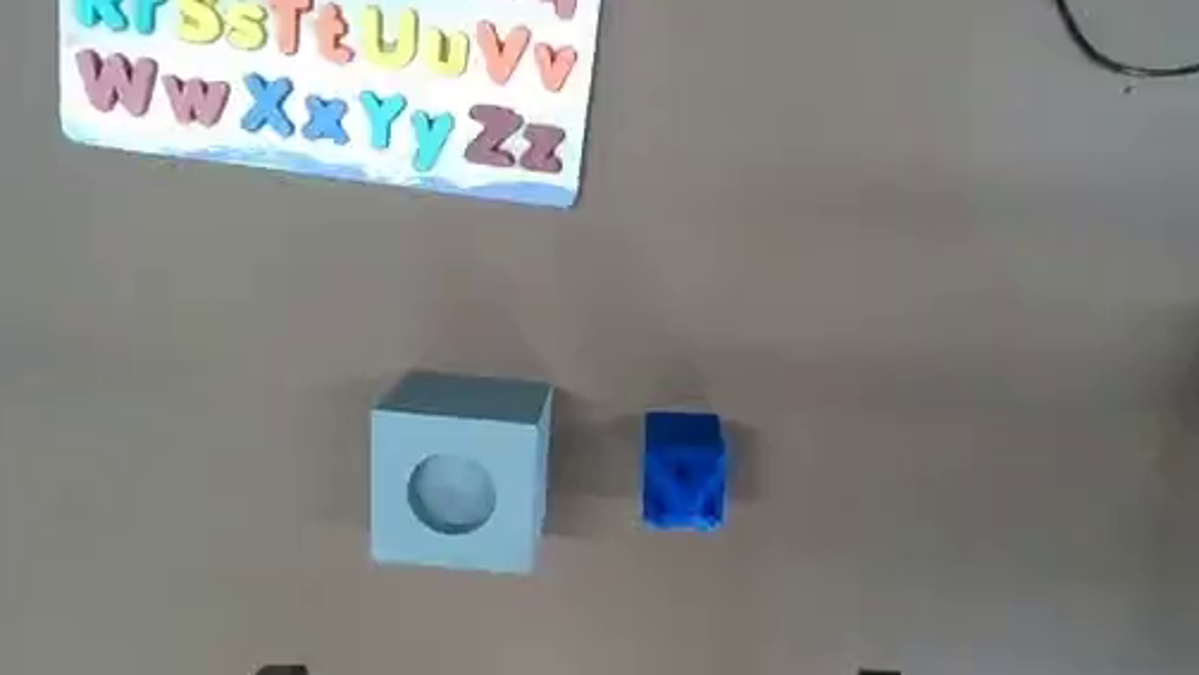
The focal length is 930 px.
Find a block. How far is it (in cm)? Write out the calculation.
Pixel: (456, 442)
Edges: (452, 567), (464, 377)
Apparent span = sqrt((464 - 452)**2 + (567 - 377)**2) = 190 px
True span ~ 11.2 cm
Depth = focal length * true span / apparent span = 930 * 11.2 / 190 = 54.8 cm
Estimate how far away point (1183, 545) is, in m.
0.596
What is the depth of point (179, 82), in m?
0.524
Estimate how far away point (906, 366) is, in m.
0.566
